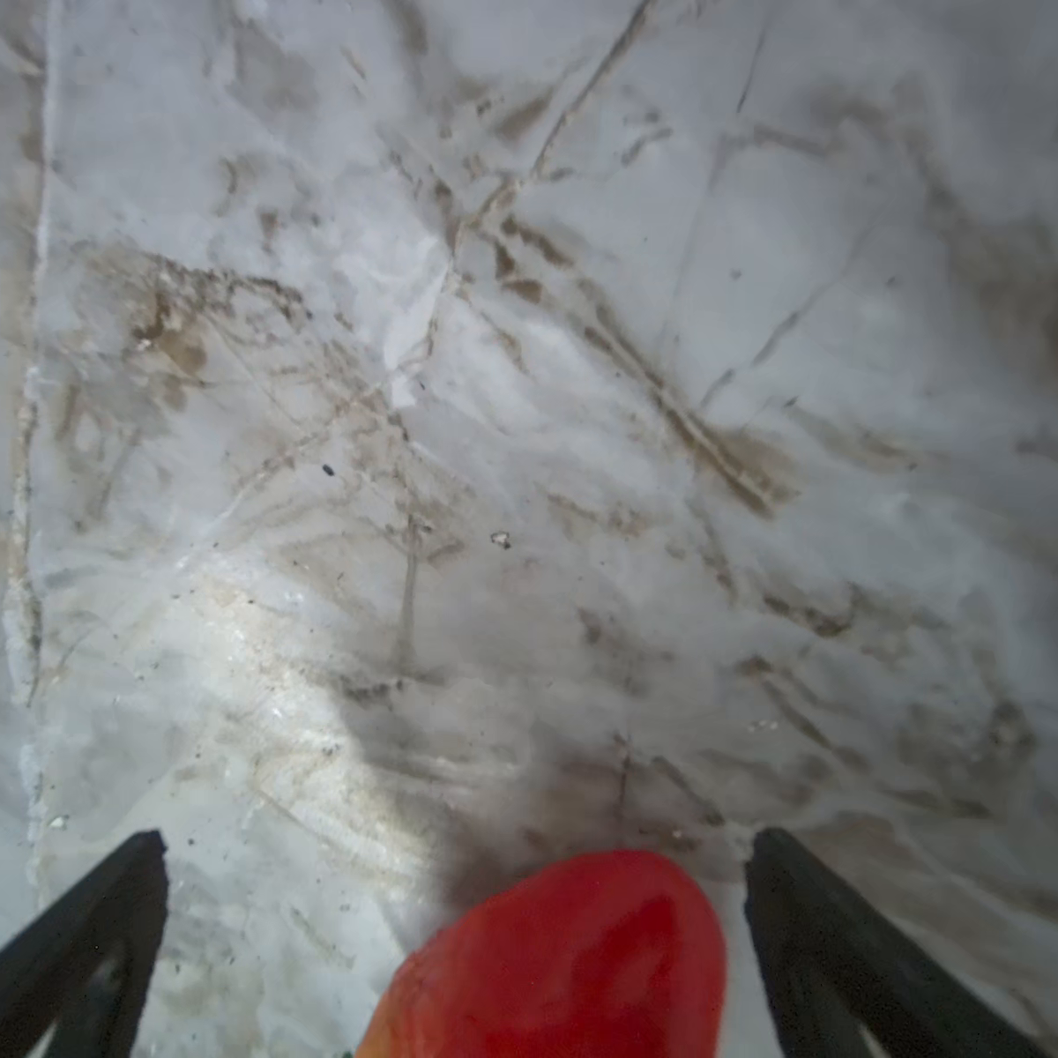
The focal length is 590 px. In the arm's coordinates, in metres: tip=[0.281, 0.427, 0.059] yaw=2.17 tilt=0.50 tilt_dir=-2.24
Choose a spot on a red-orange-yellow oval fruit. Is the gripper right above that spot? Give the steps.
Red-orange-yellow oval fruit: at (580, 964)
Spot straight below the gripper: (481, 770)
Error right in the picture ≈ 0.020 m
Error up in the picture ≈ -0.020 m
Picture right, in the arm's axes = (cos(yaw), sin(yaw)) = (cos(2.17), sin(2.17)) = (-0.564, 0.826)
Picture up, in the arm's axes = (-sin(yaw), cos(yaw)) = (-0.826, -0.564)
Move = error right × picture right + error up × picture up = 0.020 × (-0.564, 0.826) + (-0.020) × (-0.826, -0.564) = (0.005, 0.028) m
Goal = tip + move = (0.281, 0.427) + (0.005, 0.028) = (0.286, 0.455) m
Length of the move = √(0.005² + 0.028²) = 0.028 m
Lined up (within 0.02 m)? 0.028 ≥ 0.02, so no
